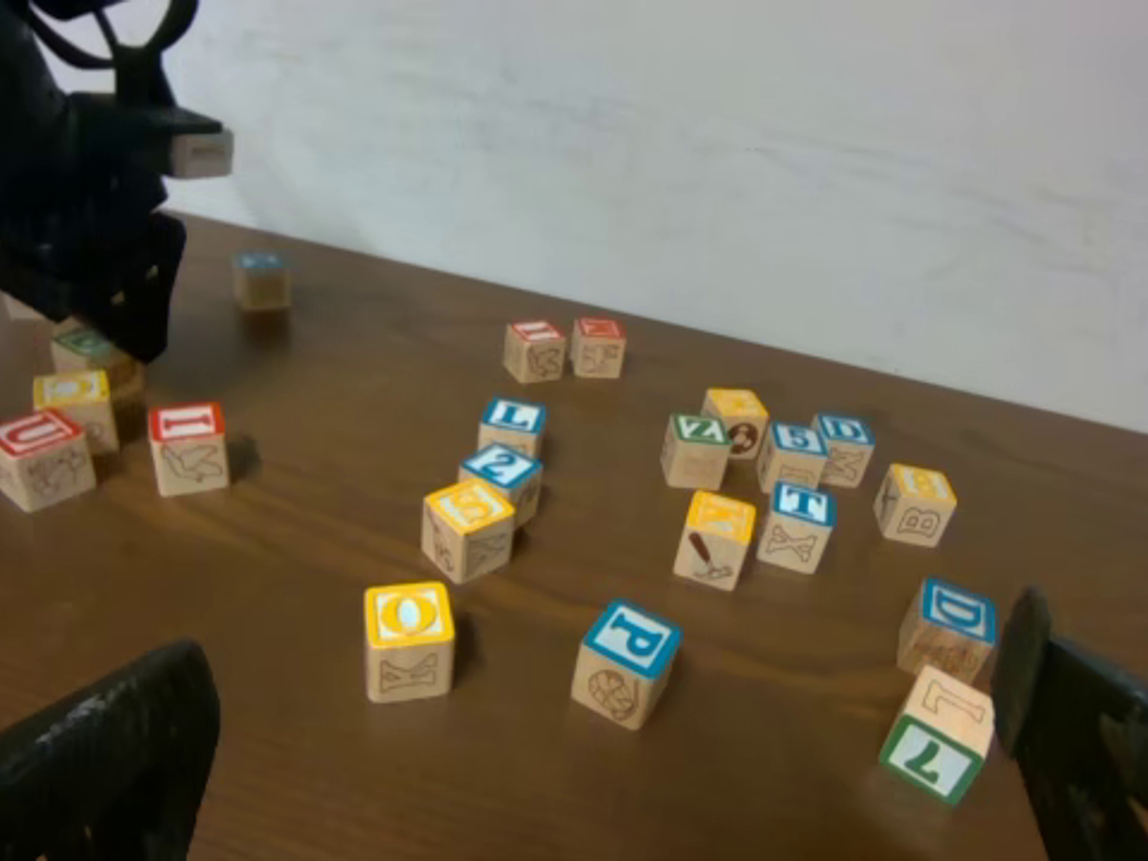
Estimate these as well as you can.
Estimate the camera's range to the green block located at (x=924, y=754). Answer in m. Approximately 0.284 m.
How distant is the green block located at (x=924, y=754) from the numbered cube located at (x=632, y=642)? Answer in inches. Around 4.5 in, point to point.
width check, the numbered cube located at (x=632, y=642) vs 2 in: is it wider no
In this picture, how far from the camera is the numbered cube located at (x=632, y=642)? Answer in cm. Roughly 28.3 cm.
